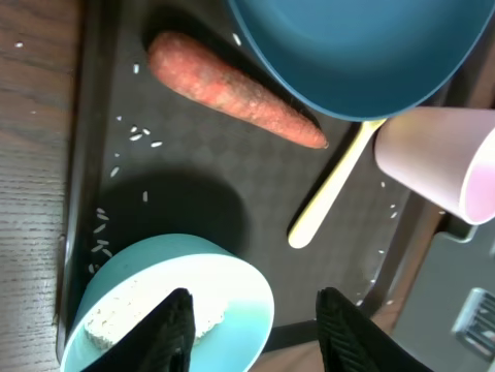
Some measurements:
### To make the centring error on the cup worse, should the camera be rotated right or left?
left

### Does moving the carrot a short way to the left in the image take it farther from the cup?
yes

